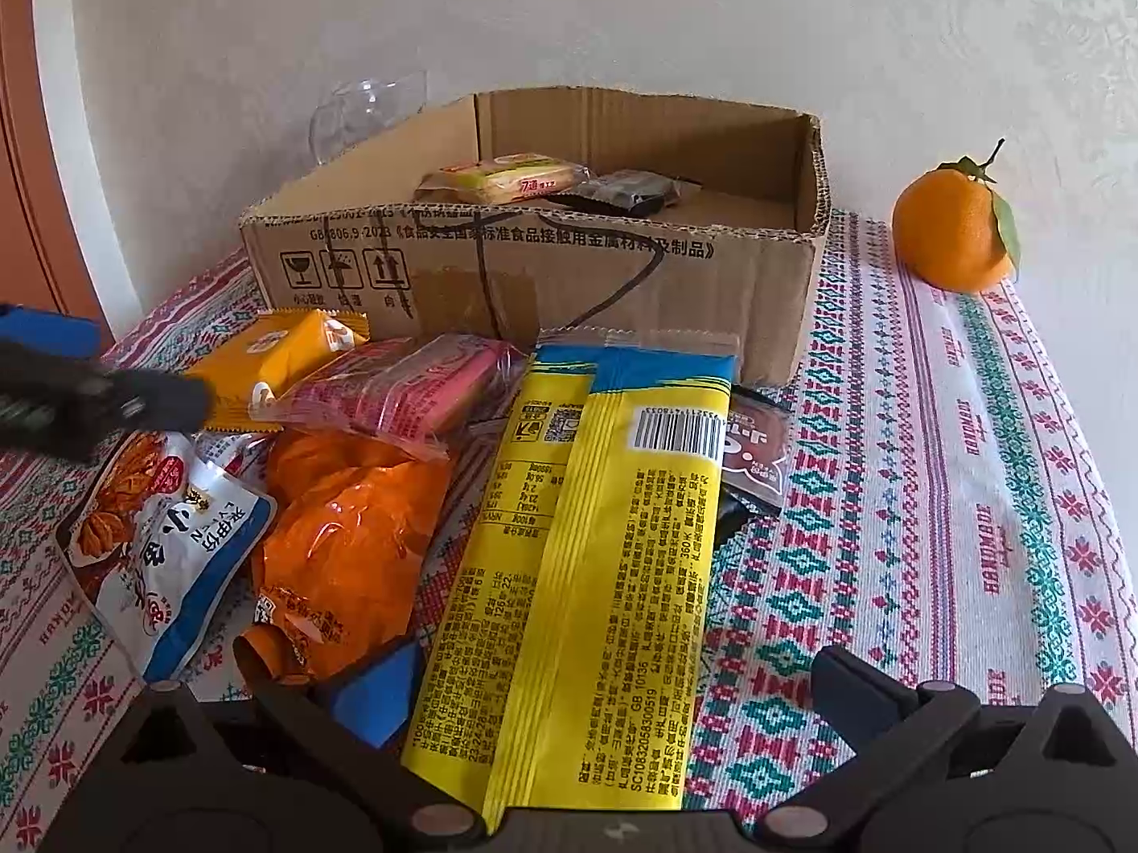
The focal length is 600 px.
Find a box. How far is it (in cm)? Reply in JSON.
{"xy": [728, 259], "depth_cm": 18.5}
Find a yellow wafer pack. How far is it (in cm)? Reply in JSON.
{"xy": [593, 731], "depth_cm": 12.3}
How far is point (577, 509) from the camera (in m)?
0.15
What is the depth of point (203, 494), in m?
0.17
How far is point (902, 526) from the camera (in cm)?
19.2
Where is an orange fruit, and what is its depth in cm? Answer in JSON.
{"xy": [951, 227], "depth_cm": 29.5}
